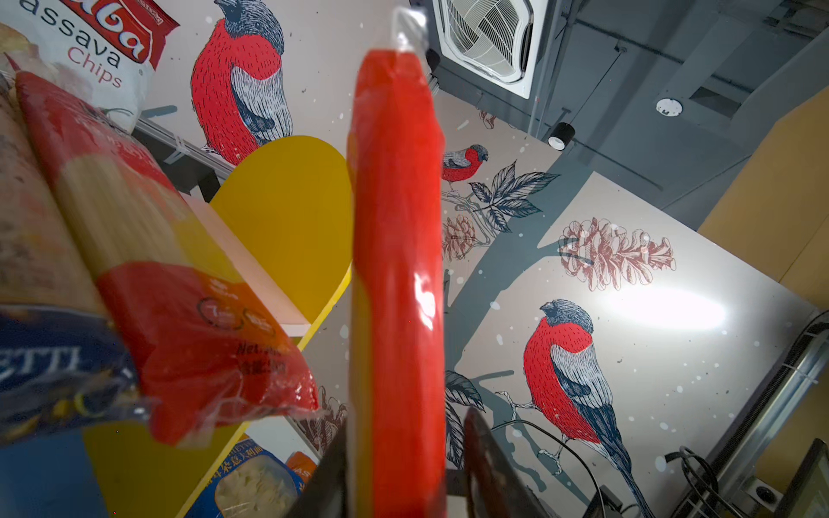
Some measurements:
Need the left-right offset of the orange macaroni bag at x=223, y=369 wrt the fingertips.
Left: 7.3cm
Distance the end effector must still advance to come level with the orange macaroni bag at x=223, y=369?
Roughly 2.1cm
